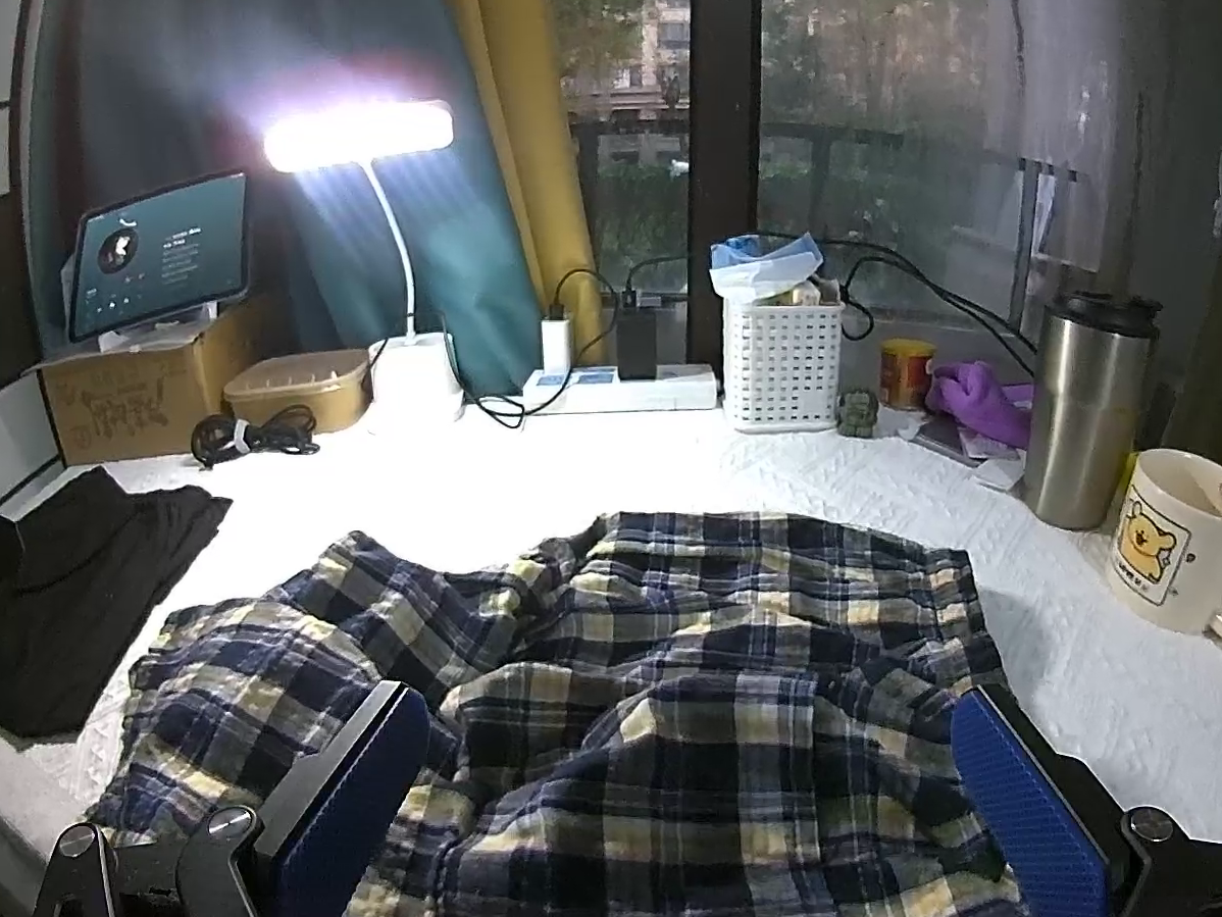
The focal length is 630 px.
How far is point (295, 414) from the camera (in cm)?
52.0
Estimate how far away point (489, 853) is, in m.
0.170
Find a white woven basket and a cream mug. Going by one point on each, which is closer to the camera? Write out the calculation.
White woven basket: at (783, 356), depth ≈ 51.2 cm
Cream mug: at (1191, 522), depth ≈ 26.6 cm
Compare the depths: 26.6 < 51.2
Closer to the camera: cream mug
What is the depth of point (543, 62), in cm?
43.5
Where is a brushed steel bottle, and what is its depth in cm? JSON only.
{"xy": [1095, 338], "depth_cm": 32.9}
